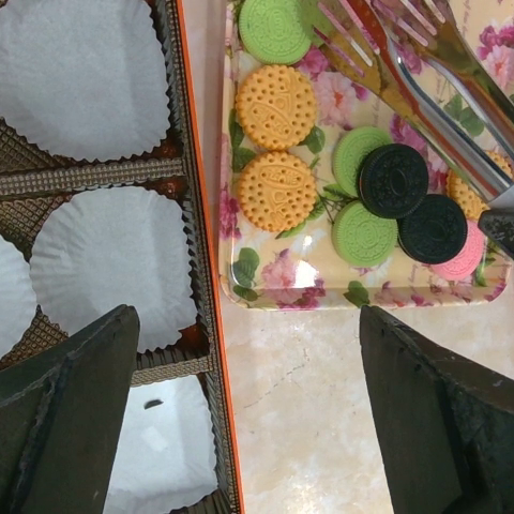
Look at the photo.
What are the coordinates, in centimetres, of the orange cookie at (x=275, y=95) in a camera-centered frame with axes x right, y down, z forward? (1.6, -9.3, 26.7)
